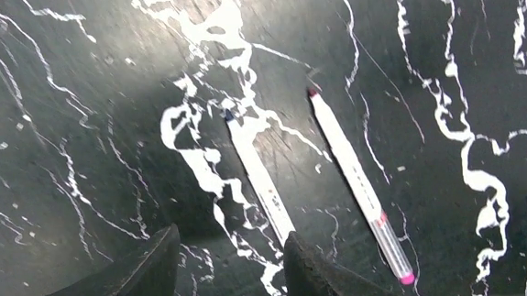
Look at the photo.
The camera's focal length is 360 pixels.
sideways move to the thin white plastic marker pen at pixel 343,150:
2.3 inches to the right.
